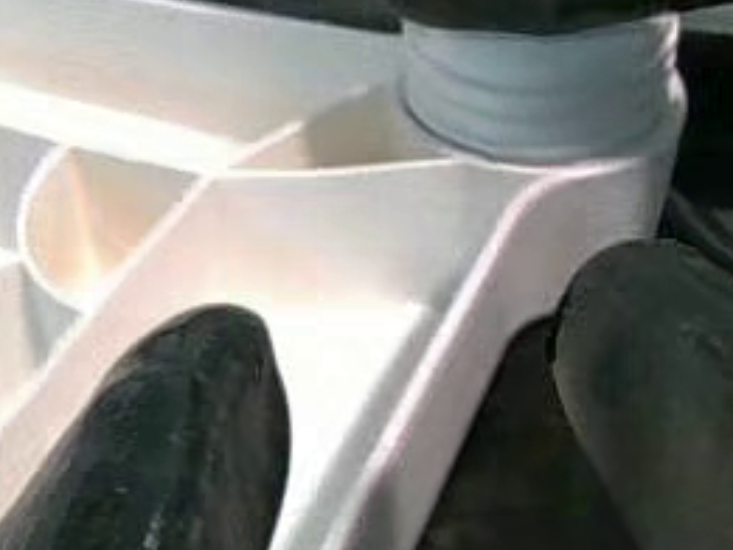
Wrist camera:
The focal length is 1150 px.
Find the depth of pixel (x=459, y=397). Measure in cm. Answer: Approximately 14.9 cm
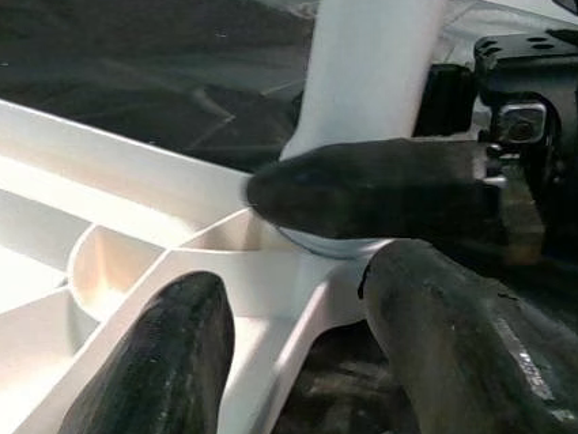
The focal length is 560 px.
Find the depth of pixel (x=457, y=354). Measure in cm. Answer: Approximately 7.0 cm
